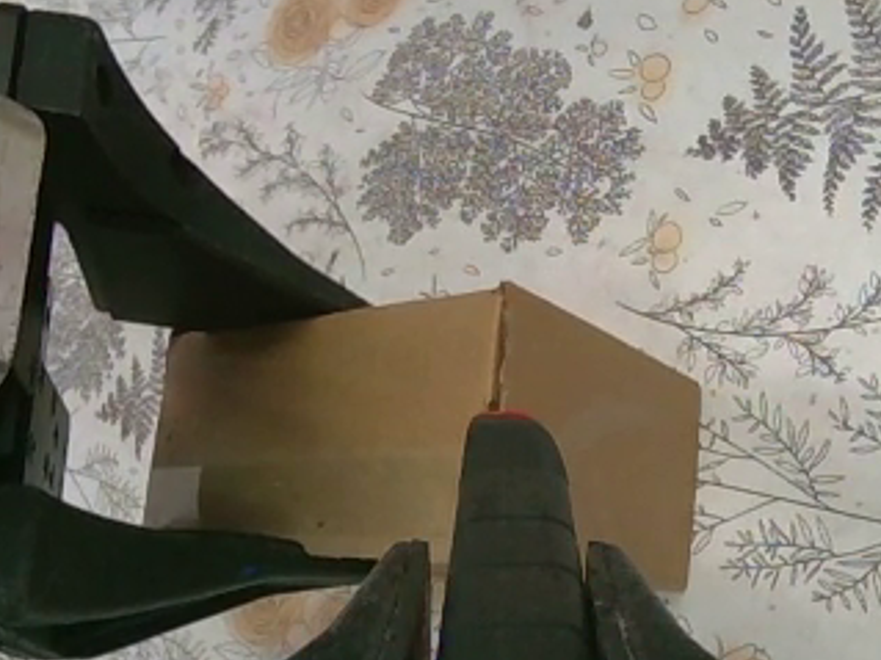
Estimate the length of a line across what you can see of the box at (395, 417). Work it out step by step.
Physical size ≈ 14.6 cm
Edge pixels: (165, 394), (696, 448)
Apparent size = √((696 - 165)² + (448 - 394)²) = 534 px
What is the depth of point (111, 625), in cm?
24.4
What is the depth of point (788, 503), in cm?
29.6
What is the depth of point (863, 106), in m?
0.309
